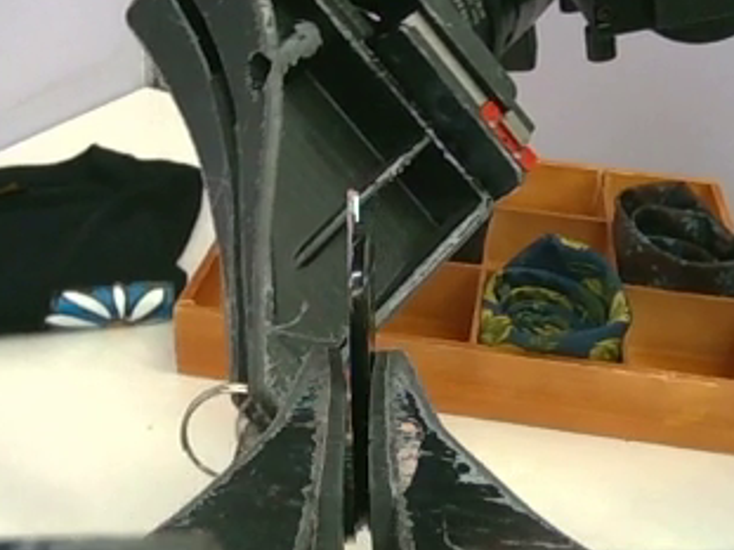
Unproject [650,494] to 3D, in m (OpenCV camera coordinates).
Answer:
(0.150, 0.116, 0.489)

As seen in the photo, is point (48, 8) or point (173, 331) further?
point (48, 8)

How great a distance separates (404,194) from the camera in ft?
0.754

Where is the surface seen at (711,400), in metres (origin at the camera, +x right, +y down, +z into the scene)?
(0.186, 0.068, 0.497)

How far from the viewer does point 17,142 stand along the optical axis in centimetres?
82.7

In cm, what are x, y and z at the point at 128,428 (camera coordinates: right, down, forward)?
(-13.1, 8.4, 51.1)

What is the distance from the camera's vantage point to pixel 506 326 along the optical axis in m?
0.523

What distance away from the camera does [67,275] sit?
0.582 metres

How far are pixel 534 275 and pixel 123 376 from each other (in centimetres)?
25.4

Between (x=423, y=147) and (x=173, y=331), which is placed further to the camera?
(x=173, y=331)

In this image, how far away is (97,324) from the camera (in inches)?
22.81

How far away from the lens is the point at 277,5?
0.729 feet

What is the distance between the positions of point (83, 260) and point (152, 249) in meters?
0.044

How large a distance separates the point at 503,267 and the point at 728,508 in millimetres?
185

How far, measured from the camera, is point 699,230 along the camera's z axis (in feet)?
1.989

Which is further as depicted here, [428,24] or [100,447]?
[100,447]

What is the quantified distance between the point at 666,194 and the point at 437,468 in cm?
57.0

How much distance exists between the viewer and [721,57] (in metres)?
0.706

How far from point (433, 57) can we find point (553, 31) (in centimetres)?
57.7

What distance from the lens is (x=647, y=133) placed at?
762 millimetres

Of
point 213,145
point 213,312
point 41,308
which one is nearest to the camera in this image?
point 213,145

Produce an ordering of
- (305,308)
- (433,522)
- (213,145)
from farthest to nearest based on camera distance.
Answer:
(213,145), (305,308), (433,522)

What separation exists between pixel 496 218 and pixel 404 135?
16.60 inches
